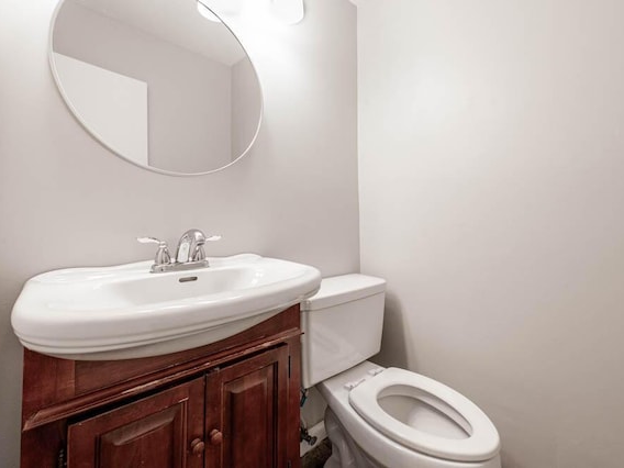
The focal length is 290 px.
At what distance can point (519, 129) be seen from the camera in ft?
3.23

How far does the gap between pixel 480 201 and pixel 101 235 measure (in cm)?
125

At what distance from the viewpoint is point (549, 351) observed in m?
0.94

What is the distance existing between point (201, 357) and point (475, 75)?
4.25 feet

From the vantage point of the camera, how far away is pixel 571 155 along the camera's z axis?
890mm

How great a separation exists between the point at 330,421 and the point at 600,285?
99cm

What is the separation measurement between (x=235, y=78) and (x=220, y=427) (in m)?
1.08

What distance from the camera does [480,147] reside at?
107cm

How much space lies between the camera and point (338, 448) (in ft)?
3.36

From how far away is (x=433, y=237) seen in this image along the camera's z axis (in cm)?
120

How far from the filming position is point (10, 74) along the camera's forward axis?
680mm

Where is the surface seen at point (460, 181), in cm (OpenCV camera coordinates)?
(59, -21, 112)

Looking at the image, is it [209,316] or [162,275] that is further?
[162,275]

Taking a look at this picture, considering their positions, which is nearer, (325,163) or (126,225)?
(126,225)

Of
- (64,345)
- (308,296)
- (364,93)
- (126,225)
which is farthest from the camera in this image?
(364,93)

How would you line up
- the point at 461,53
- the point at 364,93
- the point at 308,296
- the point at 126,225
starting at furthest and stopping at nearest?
the point at 364,93
the point at 461,53
the point at 126,225
the point at 308,296

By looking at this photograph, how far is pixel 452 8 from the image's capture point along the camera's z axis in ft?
3.73

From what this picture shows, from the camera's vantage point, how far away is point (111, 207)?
80 centimetres

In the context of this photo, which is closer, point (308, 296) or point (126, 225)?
point (308, 296)

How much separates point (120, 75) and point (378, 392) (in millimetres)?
1278

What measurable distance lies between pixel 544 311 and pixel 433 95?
0.91m

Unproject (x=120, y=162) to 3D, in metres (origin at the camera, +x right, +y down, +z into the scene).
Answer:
(-0.55, -0.21, 0.82)

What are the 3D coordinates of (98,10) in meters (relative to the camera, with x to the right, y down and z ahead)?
(-0.60, -0.62, 0.80)
